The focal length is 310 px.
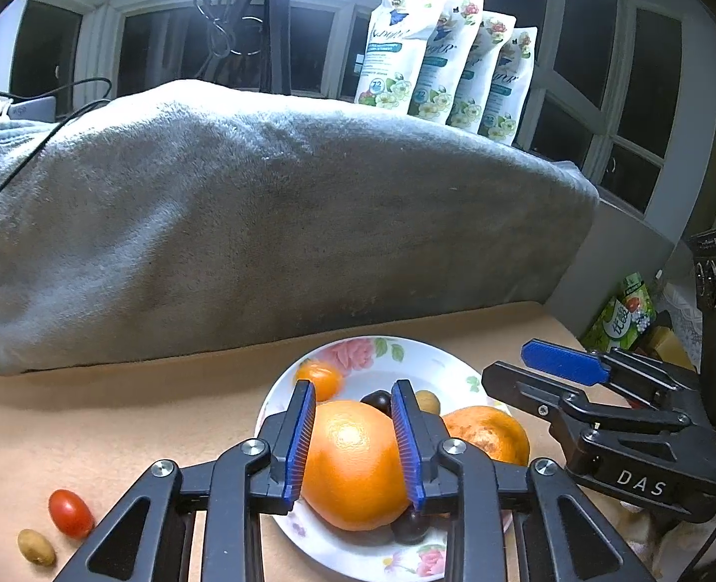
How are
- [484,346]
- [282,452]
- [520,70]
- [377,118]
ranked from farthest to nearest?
1. [520,70]
2. [484,346]
3. [377,118]
4. [282,452]

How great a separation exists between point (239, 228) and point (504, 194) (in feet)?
0.705

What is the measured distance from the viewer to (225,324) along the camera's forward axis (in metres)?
0.193

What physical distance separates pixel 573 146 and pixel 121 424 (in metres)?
1.951

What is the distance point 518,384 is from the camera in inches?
4.96

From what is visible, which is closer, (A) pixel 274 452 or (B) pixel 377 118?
(A) pixel 274 452

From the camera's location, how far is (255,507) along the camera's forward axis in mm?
60

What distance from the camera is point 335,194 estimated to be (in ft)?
0.591

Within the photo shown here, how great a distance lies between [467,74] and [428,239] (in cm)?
30.5

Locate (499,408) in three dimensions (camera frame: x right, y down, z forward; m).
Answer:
(0.107, 0.087, 0.201)

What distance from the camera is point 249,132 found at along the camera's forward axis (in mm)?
142

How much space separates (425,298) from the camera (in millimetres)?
278

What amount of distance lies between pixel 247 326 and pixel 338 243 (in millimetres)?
85

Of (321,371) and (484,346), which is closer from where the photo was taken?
(321,371)

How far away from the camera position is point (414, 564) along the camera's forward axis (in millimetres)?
112

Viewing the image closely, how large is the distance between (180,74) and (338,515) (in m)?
1.088

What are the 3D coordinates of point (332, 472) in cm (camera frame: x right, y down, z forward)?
(-1.2, 8.4, 12.4)

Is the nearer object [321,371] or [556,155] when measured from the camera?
[321,371]

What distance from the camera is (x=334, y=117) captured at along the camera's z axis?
16.1 centimetres

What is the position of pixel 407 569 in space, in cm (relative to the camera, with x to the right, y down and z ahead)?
(2.7, 14.3, 10.9)

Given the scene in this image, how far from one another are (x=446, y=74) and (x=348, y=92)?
58.4cm

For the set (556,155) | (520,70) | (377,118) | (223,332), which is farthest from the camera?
(556,155)

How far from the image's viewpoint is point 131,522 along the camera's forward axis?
41 millimetres
